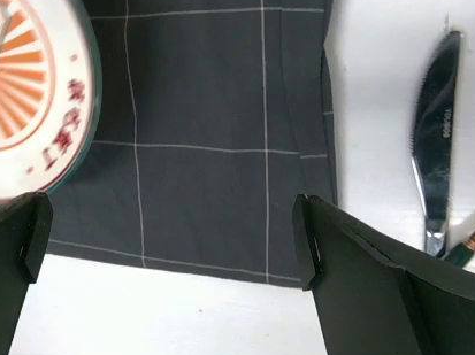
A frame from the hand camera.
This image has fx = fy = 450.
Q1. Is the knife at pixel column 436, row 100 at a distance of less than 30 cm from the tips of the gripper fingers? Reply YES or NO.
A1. YES

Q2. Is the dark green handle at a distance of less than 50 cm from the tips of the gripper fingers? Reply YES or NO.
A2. YES

